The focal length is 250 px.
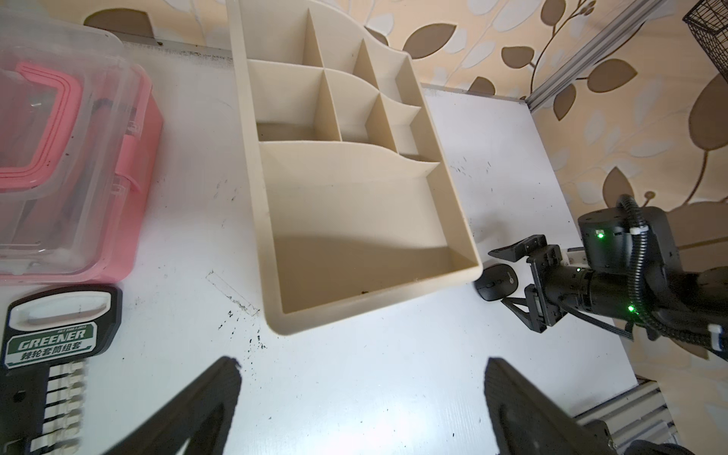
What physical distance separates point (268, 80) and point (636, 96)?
0.82 meters

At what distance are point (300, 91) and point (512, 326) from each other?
52.7 centimetres

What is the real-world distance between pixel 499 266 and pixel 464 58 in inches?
18.25

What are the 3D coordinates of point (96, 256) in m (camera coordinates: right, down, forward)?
(-0.272, 0.028, 0.259)

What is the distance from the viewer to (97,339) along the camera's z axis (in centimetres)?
28.8

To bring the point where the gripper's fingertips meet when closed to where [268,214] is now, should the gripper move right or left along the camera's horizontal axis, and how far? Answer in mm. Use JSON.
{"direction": "left", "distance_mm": 45}

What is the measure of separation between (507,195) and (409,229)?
1.645 ft

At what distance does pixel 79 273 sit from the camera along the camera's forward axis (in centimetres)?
25.0

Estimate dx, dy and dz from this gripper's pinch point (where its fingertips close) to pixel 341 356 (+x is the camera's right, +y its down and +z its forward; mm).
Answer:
(-31, 128, 280)

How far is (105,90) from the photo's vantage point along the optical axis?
28.8 cm

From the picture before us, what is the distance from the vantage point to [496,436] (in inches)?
3.43

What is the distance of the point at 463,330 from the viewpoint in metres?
0.45

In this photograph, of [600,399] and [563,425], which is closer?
[563,425]

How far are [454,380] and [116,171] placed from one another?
533 millimetres

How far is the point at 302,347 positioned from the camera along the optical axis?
36.3 cm

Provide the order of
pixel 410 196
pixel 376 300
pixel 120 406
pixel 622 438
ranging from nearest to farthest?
1. pixel 376 300
2. pixel 410 196
3. pixel 120 406
4. pixel 622 438

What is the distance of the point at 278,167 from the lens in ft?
0.52

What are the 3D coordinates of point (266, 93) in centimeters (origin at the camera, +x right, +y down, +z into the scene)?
(-6.4, -8.4, 16.9)

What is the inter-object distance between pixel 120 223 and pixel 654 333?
628 mm

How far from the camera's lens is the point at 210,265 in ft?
1.18

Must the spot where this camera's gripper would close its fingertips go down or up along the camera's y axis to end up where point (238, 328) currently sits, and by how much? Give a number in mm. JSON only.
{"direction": "down", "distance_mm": 79}

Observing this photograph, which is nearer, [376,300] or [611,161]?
[376,300]

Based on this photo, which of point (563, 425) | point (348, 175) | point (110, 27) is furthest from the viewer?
point (110, 27)

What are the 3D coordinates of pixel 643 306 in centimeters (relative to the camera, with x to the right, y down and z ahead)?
(31.1, 8.2, 27.9)

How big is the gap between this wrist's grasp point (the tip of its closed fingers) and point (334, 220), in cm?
10.9

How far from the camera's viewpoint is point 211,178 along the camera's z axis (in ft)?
1.30

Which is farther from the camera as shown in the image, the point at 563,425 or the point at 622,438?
the point at 622,438
